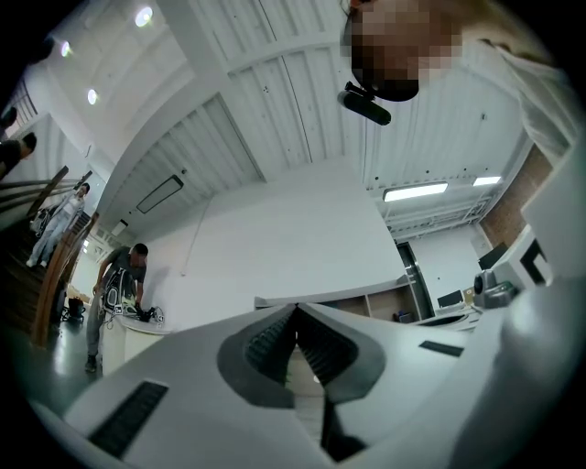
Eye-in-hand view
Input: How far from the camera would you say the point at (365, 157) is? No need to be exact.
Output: 154 centimetres
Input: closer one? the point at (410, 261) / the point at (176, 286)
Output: the point at (176, 286)
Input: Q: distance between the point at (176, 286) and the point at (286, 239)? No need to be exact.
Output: 132 centimetres
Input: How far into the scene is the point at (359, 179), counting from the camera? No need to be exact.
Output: 124 centimetres
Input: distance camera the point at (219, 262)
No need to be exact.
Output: 117 centimetres
